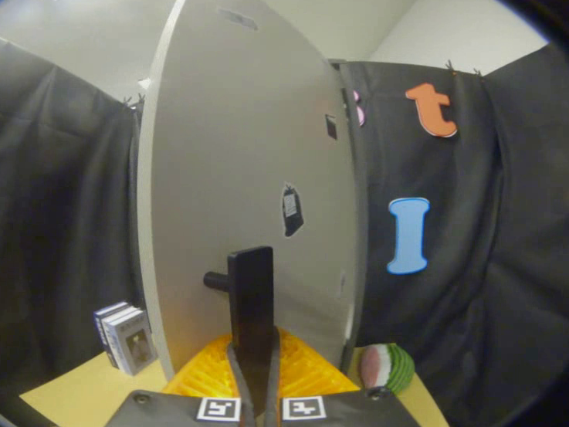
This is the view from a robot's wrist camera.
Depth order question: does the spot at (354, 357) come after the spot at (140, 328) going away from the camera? yes
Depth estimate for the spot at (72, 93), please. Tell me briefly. 24.5 inches or so.
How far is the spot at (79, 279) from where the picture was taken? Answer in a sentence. I'd estimate 27.5 inches.
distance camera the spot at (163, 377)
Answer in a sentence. The depth is 22.8 inches.
